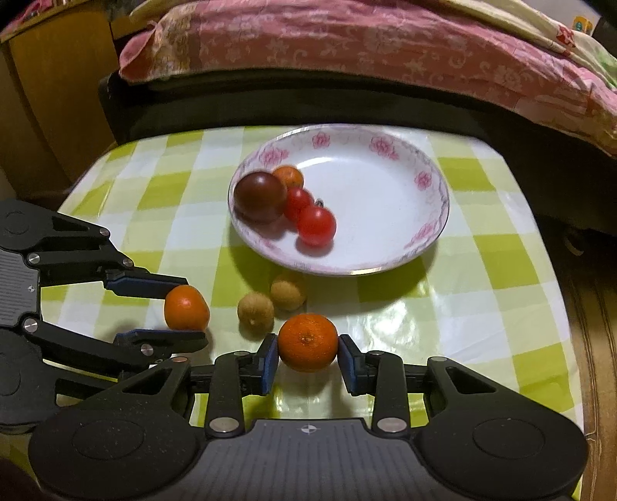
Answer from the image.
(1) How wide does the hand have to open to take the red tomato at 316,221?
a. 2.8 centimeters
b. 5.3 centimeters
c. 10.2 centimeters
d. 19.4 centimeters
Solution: a
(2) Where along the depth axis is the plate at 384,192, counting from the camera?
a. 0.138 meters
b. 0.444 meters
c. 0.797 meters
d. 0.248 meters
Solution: d
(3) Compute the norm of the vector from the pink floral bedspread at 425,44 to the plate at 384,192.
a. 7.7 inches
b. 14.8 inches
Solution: a
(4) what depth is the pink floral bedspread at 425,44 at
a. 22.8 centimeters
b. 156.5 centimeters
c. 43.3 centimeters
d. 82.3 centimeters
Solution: a
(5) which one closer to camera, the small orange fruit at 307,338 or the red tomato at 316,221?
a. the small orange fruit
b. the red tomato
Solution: a
